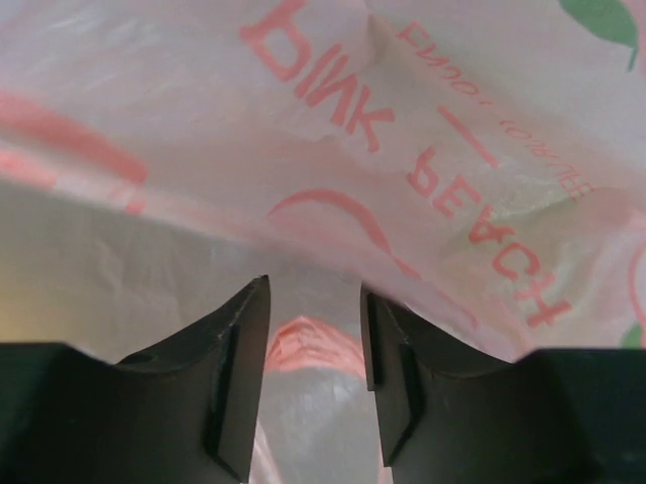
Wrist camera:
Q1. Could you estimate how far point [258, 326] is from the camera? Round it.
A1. 0.12 meters.

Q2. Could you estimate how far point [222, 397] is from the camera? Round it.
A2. 0.08 meters.

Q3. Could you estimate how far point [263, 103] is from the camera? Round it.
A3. 0.18 meters.

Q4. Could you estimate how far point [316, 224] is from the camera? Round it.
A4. 0.17 meters.

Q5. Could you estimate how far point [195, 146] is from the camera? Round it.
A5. 0.18 meters.

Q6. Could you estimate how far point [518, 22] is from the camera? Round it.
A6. 0.21 meters.

